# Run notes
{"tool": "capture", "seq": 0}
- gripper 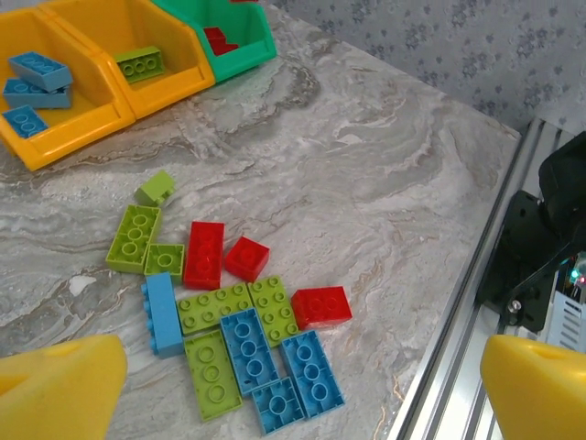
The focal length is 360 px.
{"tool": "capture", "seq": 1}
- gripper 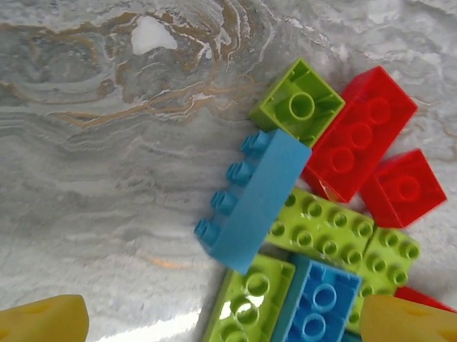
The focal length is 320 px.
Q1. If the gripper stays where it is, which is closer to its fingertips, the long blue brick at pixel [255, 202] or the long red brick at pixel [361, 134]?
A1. The long blue brick

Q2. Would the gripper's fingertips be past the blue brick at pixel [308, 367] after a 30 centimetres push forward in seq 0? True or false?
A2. True

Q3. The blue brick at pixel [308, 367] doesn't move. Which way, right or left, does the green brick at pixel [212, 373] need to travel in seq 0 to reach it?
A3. Right

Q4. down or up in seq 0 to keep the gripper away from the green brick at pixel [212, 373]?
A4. Up

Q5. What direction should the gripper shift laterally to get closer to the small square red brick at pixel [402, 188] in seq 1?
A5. Right

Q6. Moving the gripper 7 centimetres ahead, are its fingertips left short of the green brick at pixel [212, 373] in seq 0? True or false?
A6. True

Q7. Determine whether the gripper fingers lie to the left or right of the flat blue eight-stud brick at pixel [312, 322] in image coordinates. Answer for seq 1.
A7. Left

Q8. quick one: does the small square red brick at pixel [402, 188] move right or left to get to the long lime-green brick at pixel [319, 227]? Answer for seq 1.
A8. Left

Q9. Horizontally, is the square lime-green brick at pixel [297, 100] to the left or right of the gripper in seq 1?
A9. Right

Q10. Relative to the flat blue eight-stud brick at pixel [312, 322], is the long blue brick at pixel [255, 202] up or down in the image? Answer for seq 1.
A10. Up

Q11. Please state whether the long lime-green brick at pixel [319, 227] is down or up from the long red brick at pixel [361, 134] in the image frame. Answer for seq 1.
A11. Down

